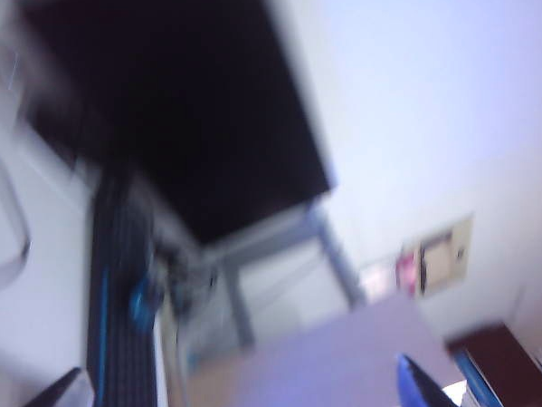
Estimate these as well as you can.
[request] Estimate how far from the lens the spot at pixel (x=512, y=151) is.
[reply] roughly 119.2 centimeters
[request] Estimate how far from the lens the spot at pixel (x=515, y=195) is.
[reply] roughly 134.5 centimeters
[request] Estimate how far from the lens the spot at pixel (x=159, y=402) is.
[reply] roughly 59.2 centimeters
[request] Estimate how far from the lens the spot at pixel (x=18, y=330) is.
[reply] roughly 39.4 centimeters
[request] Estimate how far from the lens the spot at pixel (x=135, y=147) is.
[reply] roughly 66.6 centimeters
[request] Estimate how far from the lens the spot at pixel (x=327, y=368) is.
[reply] roughly 72.6 centimeters
